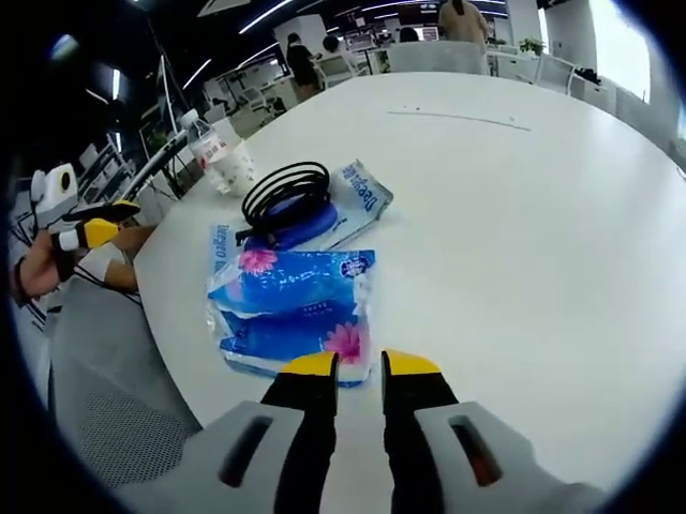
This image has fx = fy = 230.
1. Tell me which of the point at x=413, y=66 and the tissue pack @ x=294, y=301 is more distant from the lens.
the point at x=413, y=66
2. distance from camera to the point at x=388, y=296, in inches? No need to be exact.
7 inches
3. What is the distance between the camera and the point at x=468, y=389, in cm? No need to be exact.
11 centimetres
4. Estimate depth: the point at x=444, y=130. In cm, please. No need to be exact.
31 centimetres
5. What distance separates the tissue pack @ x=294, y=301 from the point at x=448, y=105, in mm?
487 millimetres
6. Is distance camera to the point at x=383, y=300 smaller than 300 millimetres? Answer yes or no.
yes
